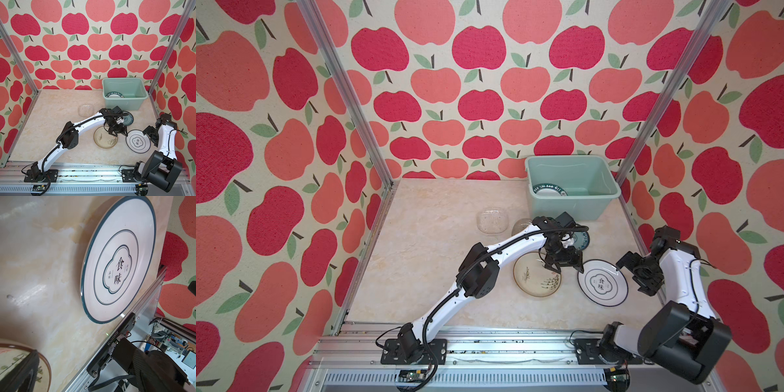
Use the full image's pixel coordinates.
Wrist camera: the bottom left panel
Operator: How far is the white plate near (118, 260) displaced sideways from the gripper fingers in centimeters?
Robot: 5.2 to the right
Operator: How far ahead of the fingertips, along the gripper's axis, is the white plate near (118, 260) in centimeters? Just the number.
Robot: 11.5
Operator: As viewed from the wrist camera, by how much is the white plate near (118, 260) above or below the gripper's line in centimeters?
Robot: 5.1 up
